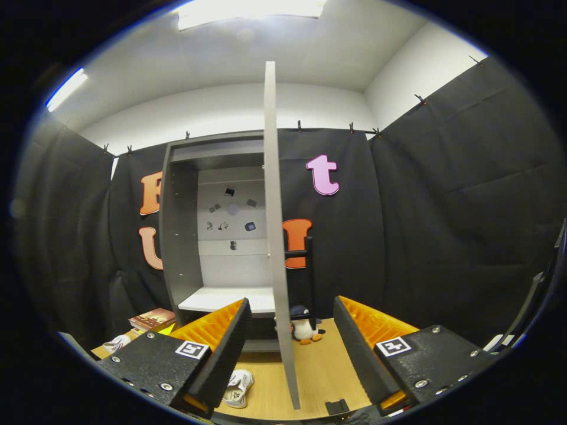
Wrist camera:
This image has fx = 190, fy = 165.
- Is the spot at (163, 110) more remote from the camera than the white shelf located at (223, 299)?
- yes
- How far is the book located at (151, 319) from me, looking through this camera?
- 61.9 cm
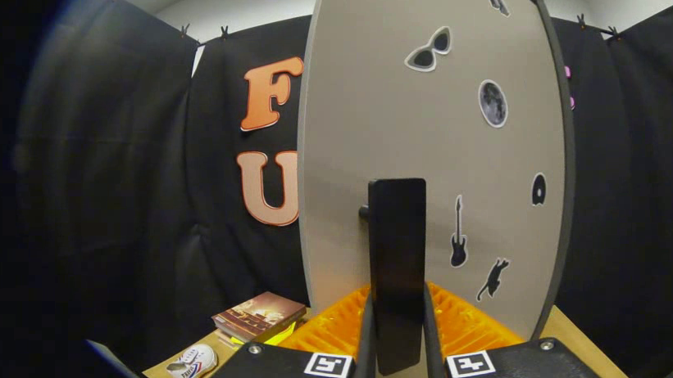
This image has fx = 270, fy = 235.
- How far is the spot at (213, 182) from me, looking through this camera?
- 102.9 cm
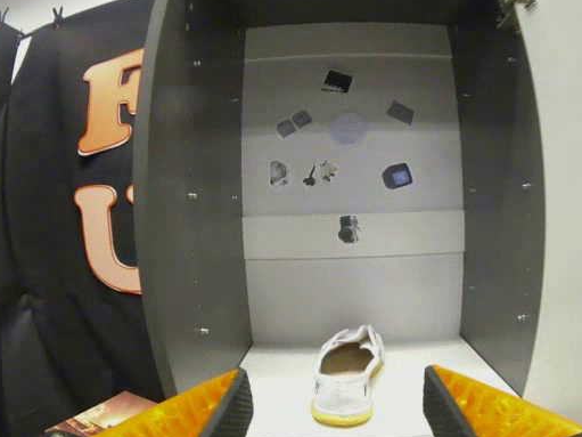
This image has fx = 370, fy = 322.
- How far is the spot at (537, 2) from me, looking through this camera?
- 22.4 cm
